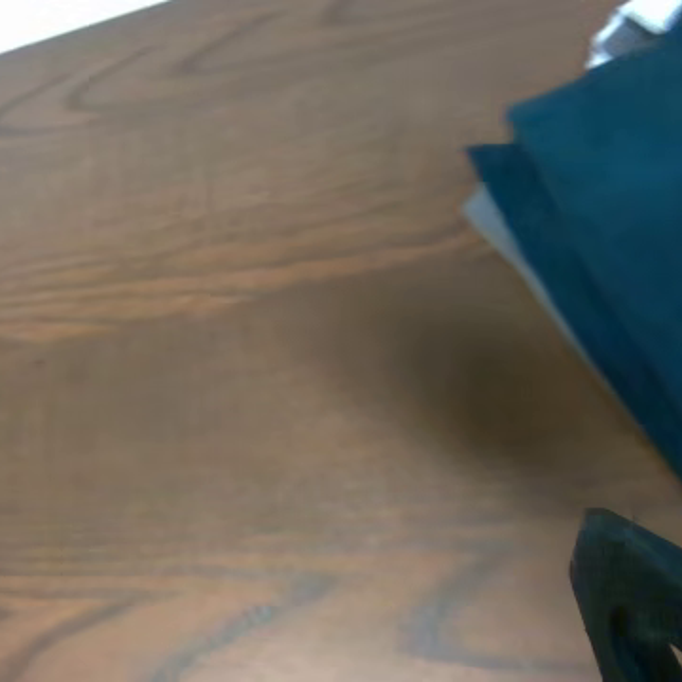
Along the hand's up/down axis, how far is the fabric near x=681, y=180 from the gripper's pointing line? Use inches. up: 0.4
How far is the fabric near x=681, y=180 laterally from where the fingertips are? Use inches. right: 8.9
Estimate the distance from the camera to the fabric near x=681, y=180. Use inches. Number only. 13.2
